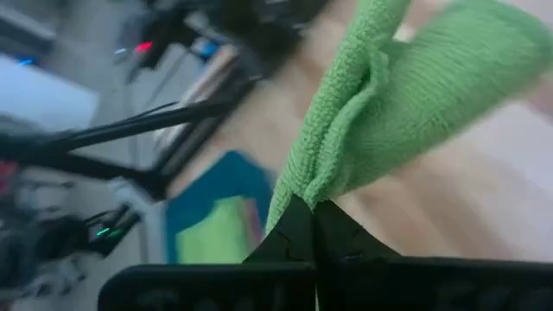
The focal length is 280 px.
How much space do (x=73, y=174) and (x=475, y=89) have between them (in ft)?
1.86

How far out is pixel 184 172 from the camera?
56.4cm

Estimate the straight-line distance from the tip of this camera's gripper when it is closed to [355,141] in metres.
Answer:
0.03

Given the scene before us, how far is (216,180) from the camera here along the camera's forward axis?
41.7 centimetres

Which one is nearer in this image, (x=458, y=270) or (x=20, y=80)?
(x=458, y=270)

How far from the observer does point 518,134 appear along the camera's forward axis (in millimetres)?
243

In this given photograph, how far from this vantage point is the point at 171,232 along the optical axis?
1.463ft

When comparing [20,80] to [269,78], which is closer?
[269,78]

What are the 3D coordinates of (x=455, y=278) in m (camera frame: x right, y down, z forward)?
(0.023, 0.015, 0.035)

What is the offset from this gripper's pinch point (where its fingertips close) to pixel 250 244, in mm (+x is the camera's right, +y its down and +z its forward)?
(-42, 87, 231)

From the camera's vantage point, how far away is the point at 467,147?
0.870 ft

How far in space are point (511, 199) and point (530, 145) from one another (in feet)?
0.16

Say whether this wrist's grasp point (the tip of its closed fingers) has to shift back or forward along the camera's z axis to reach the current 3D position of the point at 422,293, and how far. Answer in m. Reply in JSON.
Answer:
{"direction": "back", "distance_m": 0.073}

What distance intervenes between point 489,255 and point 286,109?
301 mm

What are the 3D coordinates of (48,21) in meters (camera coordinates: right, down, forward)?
(-2.683, -1.600, 3.280)

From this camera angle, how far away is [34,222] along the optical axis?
0.55 metres

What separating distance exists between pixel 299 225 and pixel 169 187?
553 mm

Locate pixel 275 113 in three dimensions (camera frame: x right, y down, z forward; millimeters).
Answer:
(-2, -68, 445)

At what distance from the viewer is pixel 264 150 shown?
17.19 inches

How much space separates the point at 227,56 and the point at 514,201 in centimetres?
48.8

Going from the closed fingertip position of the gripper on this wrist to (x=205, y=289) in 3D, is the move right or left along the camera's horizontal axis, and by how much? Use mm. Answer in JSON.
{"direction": "left", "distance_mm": 20}

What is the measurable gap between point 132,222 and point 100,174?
175mm

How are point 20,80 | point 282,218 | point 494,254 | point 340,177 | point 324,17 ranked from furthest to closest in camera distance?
point 20,80 > point 324,17 > point 494,254 > point 340,177 > point 282,218

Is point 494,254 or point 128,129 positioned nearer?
point 494,254

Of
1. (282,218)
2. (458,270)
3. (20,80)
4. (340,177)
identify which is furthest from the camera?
(20,80)

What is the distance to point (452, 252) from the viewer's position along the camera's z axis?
0.25 metres

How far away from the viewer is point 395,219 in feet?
0.94
